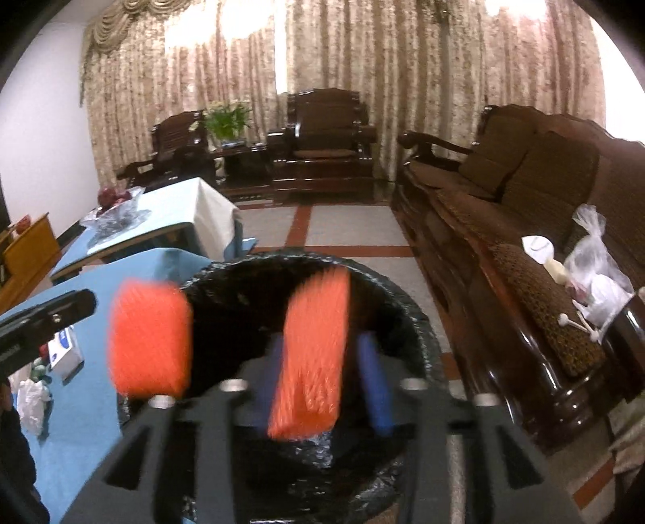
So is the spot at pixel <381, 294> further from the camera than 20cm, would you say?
yes
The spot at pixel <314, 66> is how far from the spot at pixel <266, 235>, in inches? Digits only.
76.0
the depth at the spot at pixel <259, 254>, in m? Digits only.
0.354
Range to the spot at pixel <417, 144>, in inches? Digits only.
57.8
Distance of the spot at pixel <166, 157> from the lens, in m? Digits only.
1.669
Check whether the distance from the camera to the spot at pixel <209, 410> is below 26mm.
no
